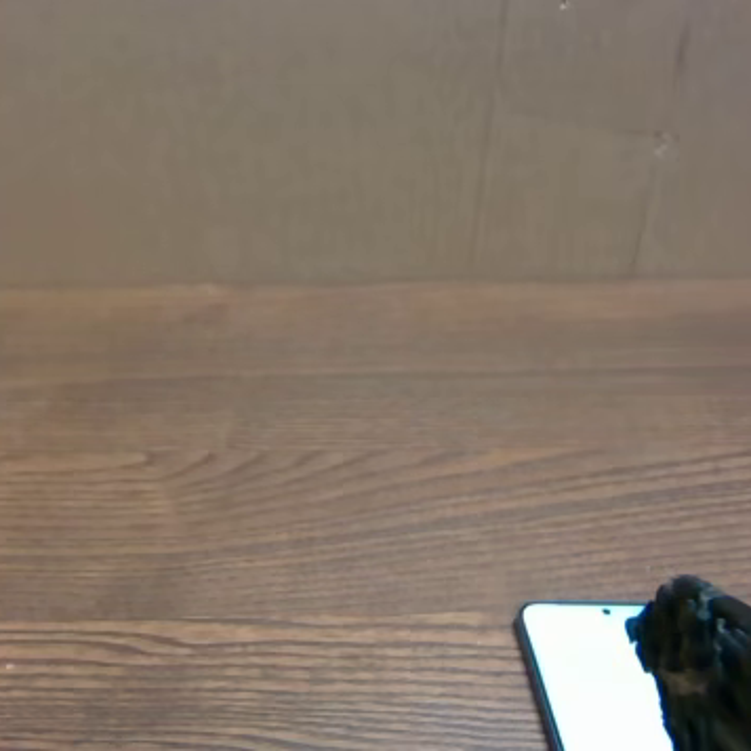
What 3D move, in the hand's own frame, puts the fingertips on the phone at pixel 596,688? Right: 0.124 m, down: 0.153 m, forward: 0.112 m.
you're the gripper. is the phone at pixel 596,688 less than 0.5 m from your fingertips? Yes.
